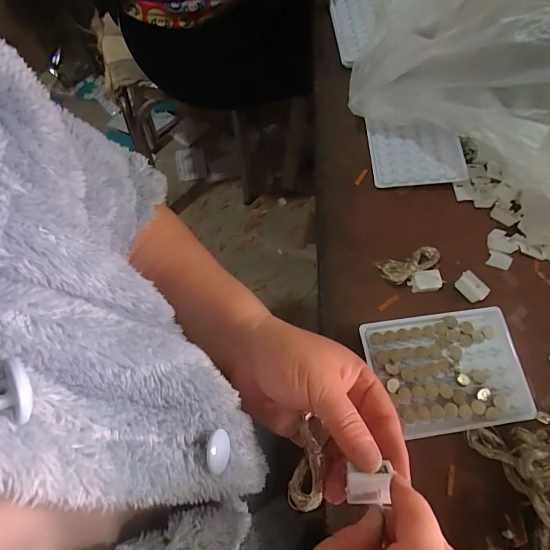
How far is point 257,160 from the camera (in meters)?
1.324

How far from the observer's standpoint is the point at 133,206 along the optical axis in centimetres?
28.0

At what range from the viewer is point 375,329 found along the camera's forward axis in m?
0.325

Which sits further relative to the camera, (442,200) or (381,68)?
(442,200)

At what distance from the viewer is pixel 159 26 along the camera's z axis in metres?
0.605

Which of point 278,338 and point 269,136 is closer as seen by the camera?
point 278,338

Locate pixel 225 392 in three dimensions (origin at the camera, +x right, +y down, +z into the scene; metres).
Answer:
(-0.028, 0.067, 0.215)

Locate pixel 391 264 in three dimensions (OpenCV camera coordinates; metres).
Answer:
(0.109, -0.010, 0.352)

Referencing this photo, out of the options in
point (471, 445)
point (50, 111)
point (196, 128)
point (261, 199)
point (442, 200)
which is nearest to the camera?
point (50, 111)

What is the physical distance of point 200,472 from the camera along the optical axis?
188 millimetres

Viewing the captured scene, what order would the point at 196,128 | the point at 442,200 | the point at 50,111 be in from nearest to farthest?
the point at 50,111, the point at 442,200, the point at 196,128

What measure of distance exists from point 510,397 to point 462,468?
0.071 meters

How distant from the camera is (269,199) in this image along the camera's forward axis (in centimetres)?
128.0

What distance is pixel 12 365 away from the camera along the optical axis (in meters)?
0.122

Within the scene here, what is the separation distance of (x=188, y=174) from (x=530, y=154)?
112.9cm

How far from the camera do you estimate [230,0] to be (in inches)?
24.09

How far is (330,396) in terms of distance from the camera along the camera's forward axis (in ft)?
0.714

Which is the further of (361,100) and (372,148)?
(372,148)

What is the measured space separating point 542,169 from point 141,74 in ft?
2.405

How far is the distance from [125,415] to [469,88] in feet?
1.216

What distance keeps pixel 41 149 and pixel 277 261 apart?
1003 millimetres

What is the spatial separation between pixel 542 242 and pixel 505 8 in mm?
215

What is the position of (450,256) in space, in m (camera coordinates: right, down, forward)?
(0.173, -0.018, 0.369)
